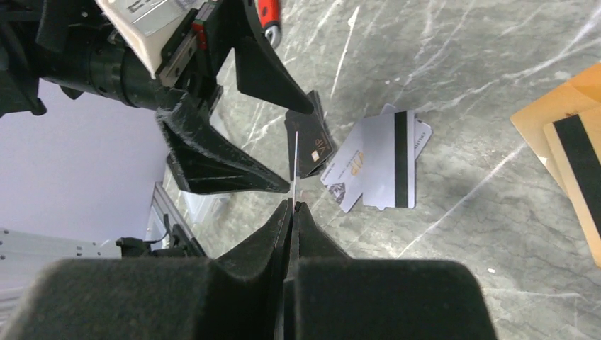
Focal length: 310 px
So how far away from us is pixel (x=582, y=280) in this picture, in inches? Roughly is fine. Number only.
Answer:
7
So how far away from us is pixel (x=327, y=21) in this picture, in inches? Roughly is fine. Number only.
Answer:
14
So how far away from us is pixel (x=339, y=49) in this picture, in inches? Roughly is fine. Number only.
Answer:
13
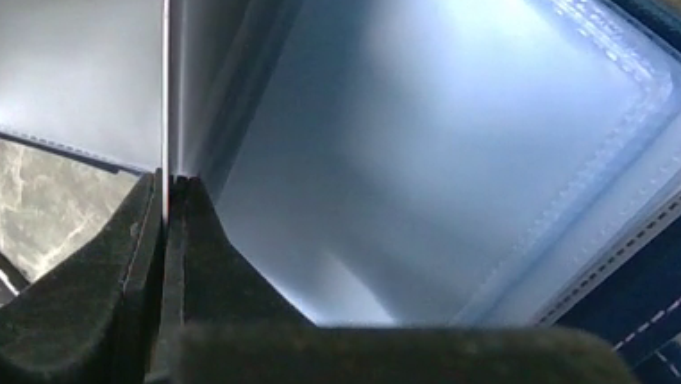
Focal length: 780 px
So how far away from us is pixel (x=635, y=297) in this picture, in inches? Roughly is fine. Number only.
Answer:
5
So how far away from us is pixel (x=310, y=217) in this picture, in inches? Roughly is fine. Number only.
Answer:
6
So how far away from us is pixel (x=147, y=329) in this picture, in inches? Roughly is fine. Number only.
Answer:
3
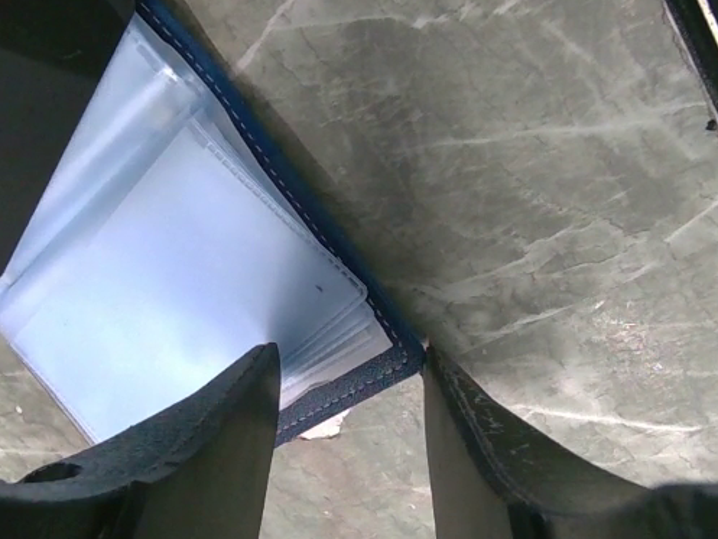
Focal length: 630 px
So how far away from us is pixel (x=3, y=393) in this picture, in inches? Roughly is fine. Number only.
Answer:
8
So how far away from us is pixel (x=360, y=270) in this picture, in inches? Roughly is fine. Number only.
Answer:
6
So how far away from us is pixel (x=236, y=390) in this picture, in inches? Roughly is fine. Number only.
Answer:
4
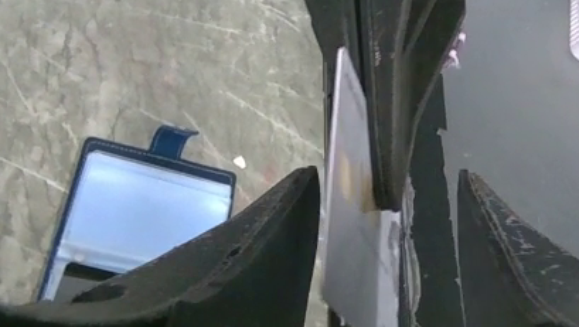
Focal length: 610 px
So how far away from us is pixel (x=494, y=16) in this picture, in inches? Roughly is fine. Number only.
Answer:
28
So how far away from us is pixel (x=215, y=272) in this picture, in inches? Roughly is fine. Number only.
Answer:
3
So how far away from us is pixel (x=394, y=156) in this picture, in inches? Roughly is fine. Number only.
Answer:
6
